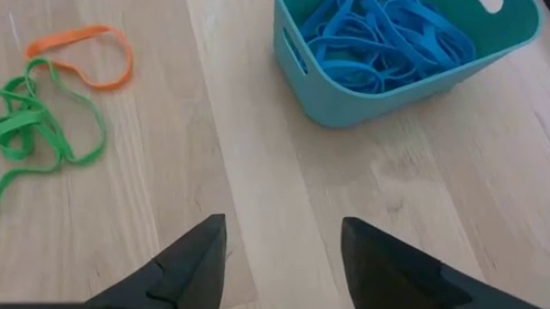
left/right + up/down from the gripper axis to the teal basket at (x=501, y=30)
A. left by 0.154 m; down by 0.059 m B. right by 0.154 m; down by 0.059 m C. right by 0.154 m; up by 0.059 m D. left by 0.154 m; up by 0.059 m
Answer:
C
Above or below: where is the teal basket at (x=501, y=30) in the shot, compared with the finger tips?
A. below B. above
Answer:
B
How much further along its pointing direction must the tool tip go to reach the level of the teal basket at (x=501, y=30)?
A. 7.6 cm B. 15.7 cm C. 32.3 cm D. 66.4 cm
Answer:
B
